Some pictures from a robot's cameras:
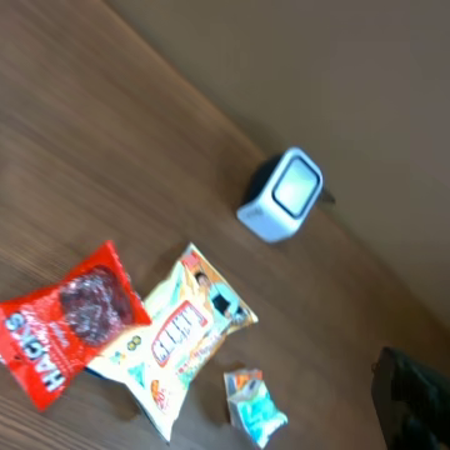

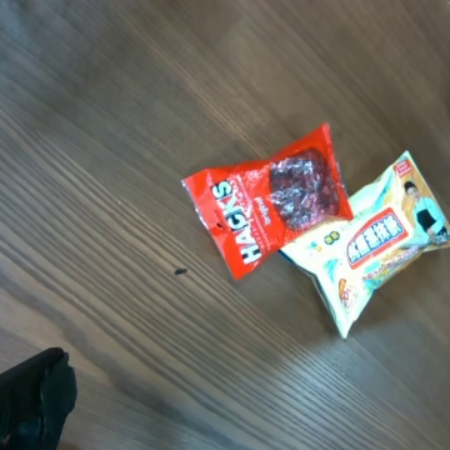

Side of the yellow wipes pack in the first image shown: left.
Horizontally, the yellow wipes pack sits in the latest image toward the right.
